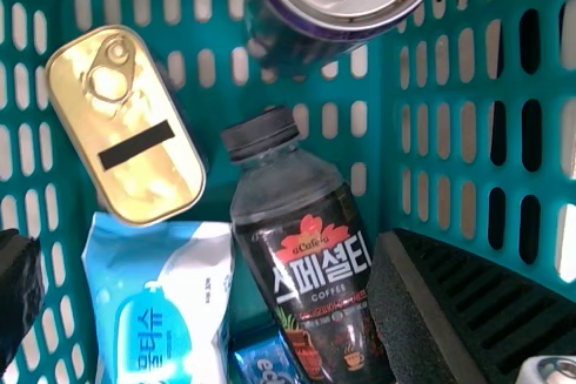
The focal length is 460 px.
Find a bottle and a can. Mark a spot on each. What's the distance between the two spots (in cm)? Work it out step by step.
Bottle: pixel (296, 217), depth ≈ 22.5 cm
Can: pixel (113, 102), depth ≈ 23.4 cm
Difference in the image plane ≈ 10.9 cm
Depth difference = 23.4 - 22.5 = 0.9 cm
Total distance = √(difference in the image plane² + depth difference²) = √(10.9² + 0.9²) = 10.9 cm
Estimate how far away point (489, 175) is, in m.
0.18
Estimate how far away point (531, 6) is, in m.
0.15
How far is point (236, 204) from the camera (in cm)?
23.9
